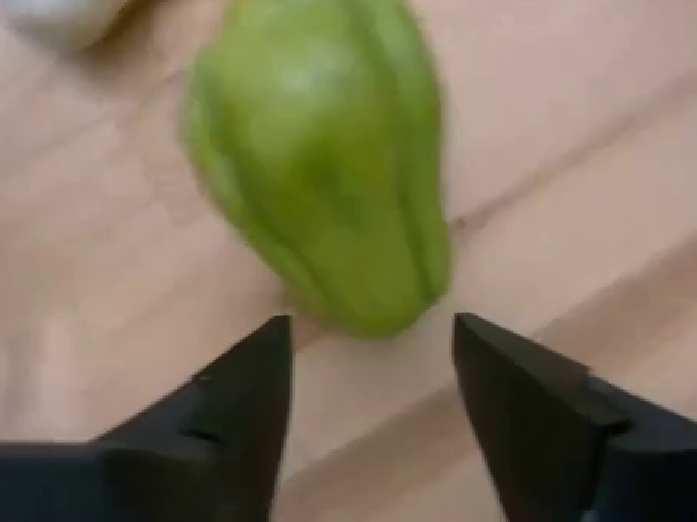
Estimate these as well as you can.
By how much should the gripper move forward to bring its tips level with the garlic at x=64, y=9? ~6 centimeters
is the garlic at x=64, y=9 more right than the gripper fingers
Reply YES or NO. NO
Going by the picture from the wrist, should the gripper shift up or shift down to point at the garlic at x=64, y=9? Up
